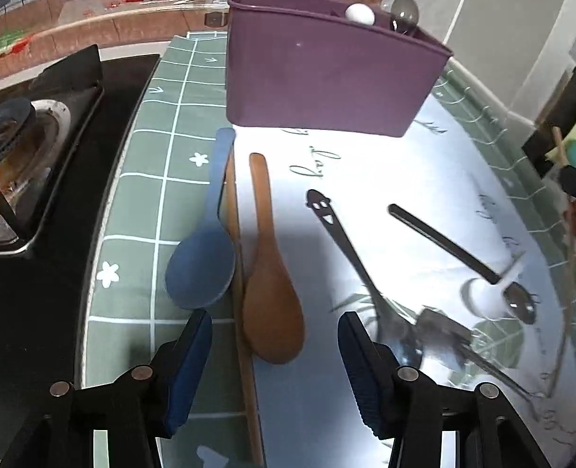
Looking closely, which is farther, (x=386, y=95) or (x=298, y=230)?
(x=386, y=95)

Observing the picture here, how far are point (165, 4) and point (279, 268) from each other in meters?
0.406

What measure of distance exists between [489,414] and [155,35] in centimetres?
49.4

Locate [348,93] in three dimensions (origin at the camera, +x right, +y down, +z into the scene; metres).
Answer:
(0.050, -0.115, 0.215)

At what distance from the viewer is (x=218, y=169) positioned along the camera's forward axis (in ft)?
0.641

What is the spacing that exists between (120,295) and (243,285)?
0.066 meters

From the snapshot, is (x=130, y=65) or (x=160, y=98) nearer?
(x=160, y=98)

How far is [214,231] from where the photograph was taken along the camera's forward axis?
0.524ft

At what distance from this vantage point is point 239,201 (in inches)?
7.26

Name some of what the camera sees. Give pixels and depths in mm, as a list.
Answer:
- metal spoons (439,332): 157 mm
- glossy mat (439,166): 257 mm
- brown spoon (270,299): 144 mm

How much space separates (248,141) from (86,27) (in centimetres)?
35.4

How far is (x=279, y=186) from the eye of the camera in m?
0.199

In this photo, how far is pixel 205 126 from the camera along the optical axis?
0.220m

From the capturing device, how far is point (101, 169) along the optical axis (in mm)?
174

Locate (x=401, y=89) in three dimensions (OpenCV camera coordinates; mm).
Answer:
(99, -124, 216)

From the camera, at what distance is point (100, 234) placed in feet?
0.482

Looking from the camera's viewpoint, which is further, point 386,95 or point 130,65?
point 130,65

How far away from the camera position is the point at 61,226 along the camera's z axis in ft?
0.469
